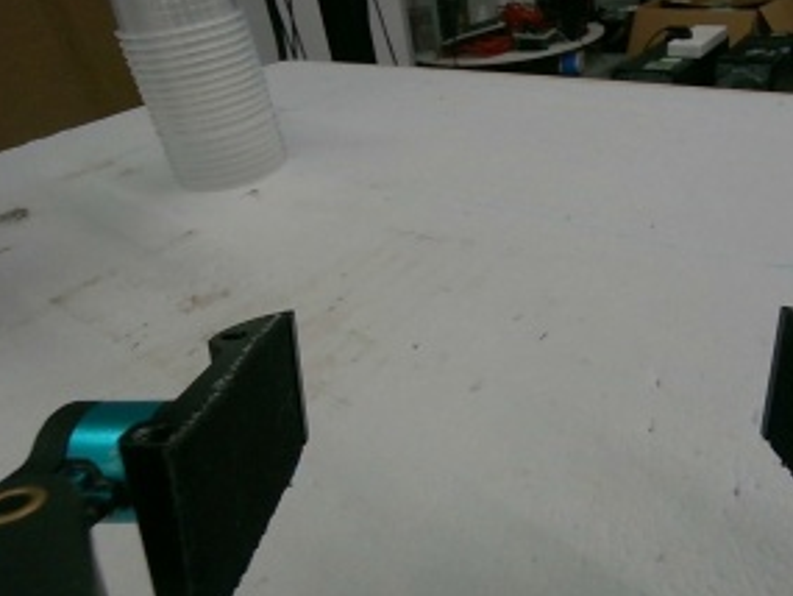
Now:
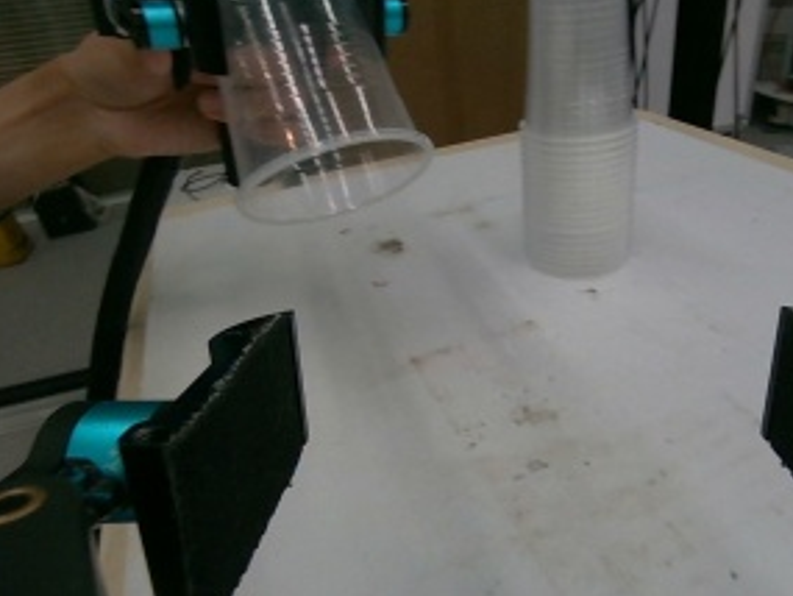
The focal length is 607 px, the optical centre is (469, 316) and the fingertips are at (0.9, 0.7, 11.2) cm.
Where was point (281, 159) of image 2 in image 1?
out of view
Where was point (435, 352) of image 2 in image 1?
[81, 286]
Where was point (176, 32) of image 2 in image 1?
out of view
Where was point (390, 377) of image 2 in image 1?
[26, 322]
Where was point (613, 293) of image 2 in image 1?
[275, 187]
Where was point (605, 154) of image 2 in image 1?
[218, 41]
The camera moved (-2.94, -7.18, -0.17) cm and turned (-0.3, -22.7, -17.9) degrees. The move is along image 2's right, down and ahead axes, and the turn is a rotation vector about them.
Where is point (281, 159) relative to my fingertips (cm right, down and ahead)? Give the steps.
Match in image 1: out of view, so can't triangulate
Depth: about 17.6 cm
Right of the camera = (x - centre x) * depth / focal length = (281 - 469) * 17.6 / 607 = -5.5 cm
Down from the camera = (y - centre y) * depth / focal length = (159 - 316) * 17.6 / 607 = -4.6 cm
From the fingertips = (right, down, depth) - fingertips = (-5.5, -4.6, 17.6) - (0.9, 0.7, 11.2) = (-6.4, -5.3, 6.4) cm
Between the fingers? no
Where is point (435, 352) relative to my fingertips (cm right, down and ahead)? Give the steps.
Match in image 1: (81, 286)
Lens distortion: small
Corrected for the turn = (81, 286) rotated by (0.3, 22.7, 17.9) degrees = (383, 220)
Disparity in y = 220 - 352 = -132 px
Pixels from centre = 220 - 316 = -96 px
Depth = (focal length * move down - pixels from centre * move ahead) / disparity = (607 * (-7.18) - (-96) * (-0.17)) / (-132) = (-4358.26 - 16.32) / (-132) = -4374.58 / (-132) = 33.1 cm
Right of the camera = (x - centre x) * depth / focal length = (435 - 469) * 33.1 / 607 = -1.9 cm
Down from the camera = (y - centre y) * depth / focal length = (352 - 316) * 33.1 / 607 = 2.0 cm
From the fingertips = (right, down, depth) - fingertips = (-1.9, 2.0, 33.1) - (0.9, 0.7, 11.2) = (-2.8, 1.3, 21.9) cm
Between the fingers? no
